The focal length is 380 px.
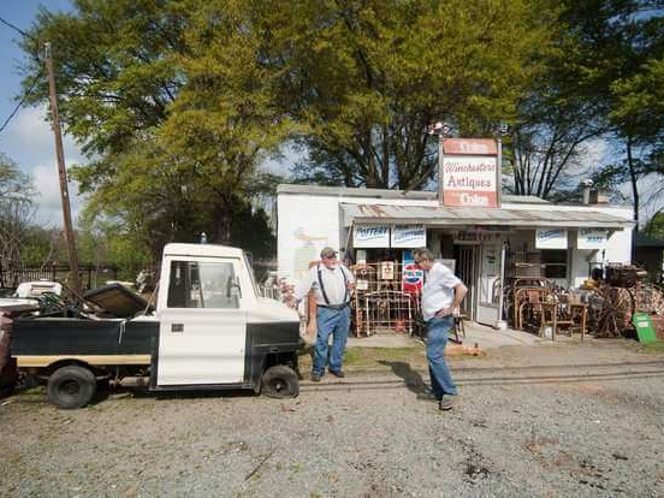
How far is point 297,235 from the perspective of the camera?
9.93 metres

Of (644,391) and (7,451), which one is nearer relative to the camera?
(7,451)

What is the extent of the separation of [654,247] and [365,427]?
2443 centimetres

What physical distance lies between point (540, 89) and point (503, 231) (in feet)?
38.1

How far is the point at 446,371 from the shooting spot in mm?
4649

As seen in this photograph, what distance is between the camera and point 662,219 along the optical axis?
45646 mm

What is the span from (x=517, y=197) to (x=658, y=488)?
11.1 metres

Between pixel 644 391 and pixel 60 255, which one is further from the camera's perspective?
pixel 60 255

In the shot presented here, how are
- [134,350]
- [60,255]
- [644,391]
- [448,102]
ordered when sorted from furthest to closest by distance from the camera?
[60,255], [448,102], [644,391], [134,350]

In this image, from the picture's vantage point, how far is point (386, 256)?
9.77m

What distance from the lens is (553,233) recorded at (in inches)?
385

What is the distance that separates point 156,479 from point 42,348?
2324mm

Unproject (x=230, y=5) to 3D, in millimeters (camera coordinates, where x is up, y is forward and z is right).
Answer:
(9596, 14945, -3994)

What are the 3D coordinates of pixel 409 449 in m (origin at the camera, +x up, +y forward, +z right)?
(-1.93, 3.62, 0.75)

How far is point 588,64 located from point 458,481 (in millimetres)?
18972

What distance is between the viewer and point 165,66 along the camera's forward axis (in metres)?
16.8

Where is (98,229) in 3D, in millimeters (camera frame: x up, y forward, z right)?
(1184, 22814, -13975)

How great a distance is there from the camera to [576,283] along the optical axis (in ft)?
35.6

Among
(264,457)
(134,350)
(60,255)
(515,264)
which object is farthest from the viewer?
(60,255)

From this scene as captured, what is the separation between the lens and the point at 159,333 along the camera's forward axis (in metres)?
4.37

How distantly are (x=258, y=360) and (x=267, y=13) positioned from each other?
15.5 meters

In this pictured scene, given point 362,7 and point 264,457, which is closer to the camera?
point 264,457

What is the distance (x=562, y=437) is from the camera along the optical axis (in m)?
3.93
